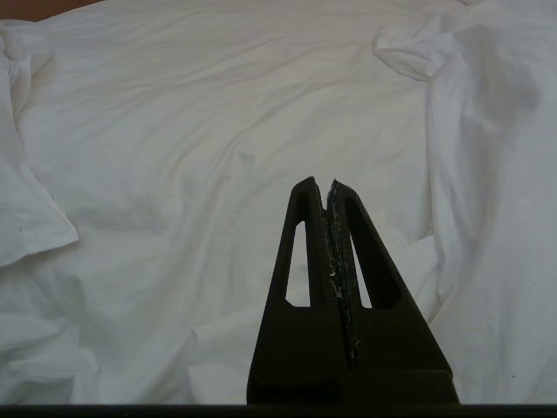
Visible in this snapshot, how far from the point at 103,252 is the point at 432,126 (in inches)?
14.60

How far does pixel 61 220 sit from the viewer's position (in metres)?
0.40

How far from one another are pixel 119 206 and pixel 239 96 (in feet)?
0.68

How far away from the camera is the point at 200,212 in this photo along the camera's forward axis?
15.15 inches

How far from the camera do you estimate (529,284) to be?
0.915ft

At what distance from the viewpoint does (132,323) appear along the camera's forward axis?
376 mm

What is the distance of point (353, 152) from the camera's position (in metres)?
0.39

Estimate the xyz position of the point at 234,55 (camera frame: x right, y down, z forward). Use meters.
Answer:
(-0.077, -0.270, 0.662)

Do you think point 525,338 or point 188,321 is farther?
point 188,321

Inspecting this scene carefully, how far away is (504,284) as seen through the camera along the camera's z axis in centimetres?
28.6

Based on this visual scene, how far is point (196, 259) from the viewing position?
377 millimetres

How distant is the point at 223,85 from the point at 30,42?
51.3 centimetres

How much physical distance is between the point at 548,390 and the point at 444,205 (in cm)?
16.9

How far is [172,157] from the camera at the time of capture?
1.337 ft

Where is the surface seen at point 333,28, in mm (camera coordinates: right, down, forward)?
(125, -409, 837)

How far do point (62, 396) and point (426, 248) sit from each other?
0.40m

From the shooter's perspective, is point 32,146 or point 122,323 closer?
point 122,323

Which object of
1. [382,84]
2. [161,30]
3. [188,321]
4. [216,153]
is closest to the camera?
[188,321]

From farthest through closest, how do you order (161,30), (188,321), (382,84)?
(161,30) > (382,84) > (188,321)

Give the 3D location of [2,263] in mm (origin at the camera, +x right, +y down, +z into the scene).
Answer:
(-276, 54, 386)

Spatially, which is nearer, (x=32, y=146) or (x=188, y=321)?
(x=188, y=321)

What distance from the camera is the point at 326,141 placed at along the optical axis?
40.5 cm

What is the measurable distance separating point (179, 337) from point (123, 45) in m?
0.62
